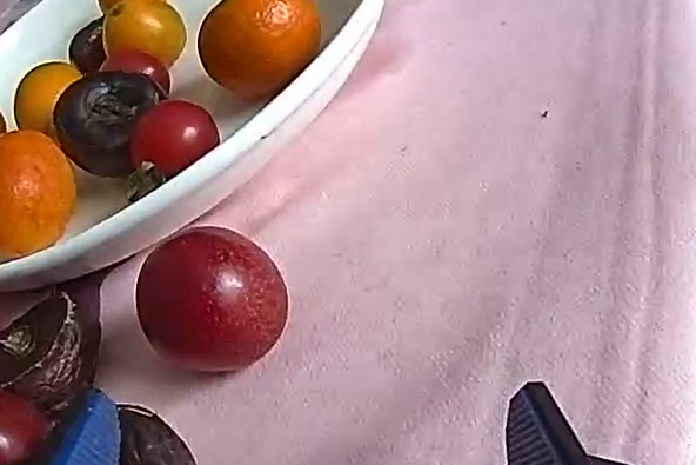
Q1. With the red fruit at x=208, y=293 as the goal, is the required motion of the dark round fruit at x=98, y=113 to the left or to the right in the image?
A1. right

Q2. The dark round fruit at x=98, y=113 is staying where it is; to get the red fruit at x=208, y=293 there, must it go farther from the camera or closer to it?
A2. farther

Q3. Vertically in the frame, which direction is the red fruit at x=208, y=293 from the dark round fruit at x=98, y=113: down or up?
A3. down

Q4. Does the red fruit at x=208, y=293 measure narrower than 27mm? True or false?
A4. false

